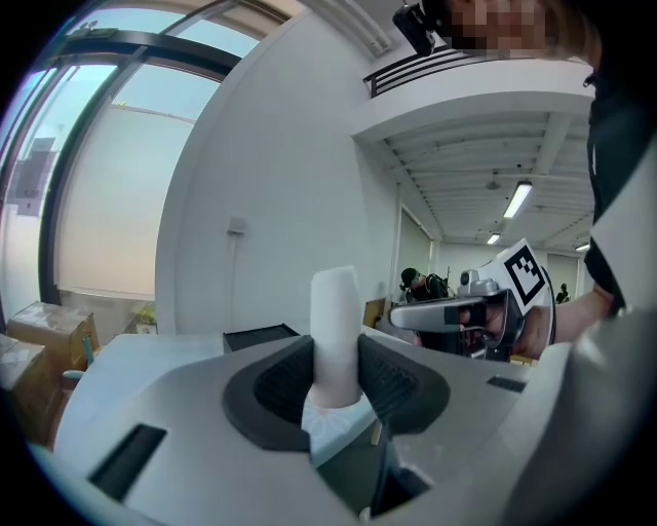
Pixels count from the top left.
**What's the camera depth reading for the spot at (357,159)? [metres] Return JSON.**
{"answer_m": 1.4}

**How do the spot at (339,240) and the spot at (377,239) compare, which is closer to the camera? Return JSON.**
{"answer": "spot at (339,240)"}

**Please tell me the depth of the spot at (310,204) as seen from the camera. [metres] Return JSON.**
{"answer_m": 1.1}

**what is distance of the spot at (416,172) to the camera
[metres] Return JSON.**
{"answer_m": 2.1}

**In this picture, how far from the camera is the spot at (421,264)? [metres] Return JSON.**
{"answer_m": 4.1}

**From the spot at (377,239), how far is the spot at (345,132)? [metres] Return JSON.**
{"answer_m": 1.2}

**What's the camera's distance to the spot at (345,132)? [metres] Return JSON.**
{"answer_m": 1.3}

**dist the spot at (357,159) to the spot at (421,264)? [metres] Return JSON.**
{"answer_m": 3.7}

